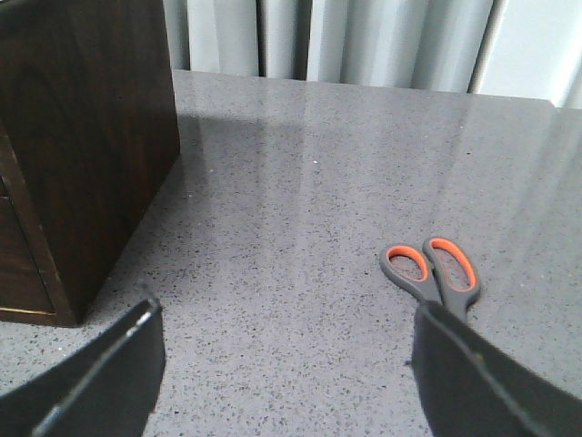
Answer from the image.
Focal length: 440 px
[request] State the lateral offset of the scissors with respect to the gripper tips. Use mm.
[reply] Right 113 mm.
[request] The drawer at (23, 291) left of the gripper?
[reply] Yes.
[request] Tell me the along-axis distance from the gripper's tips to the scissors. Use mm.
[reply] About 212 mm.
[request] Compute the distance along the gripper's forward axis from the finger tips to the drawer at (23, 291). Use mm.
[reply] About 165 mm.
